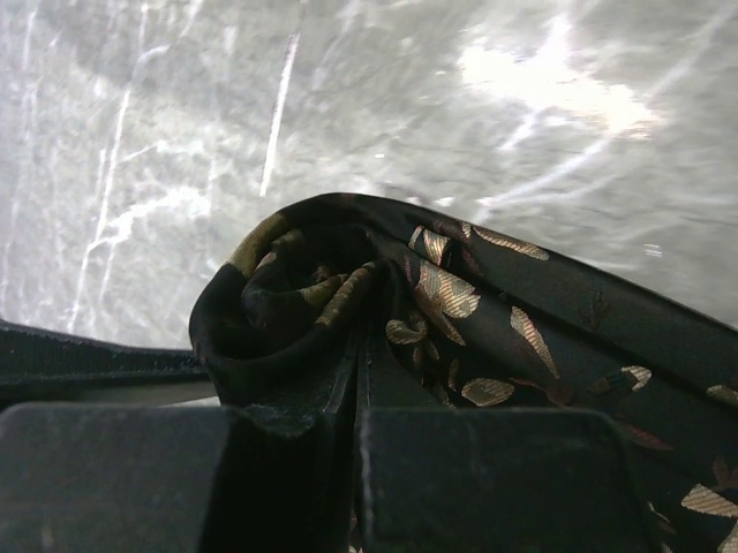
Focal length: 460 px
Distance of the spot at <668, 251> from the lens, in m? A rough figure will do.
0.10
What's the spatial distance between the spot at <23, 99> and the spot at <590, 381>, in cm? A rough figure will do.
43
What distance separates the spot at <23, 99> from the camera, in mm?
341
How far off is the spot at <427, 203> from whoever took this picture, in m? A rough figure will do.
0.14
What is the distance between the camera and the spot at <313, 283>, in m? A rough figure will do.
0.13
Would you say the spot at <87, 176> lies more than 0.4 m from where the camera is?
No
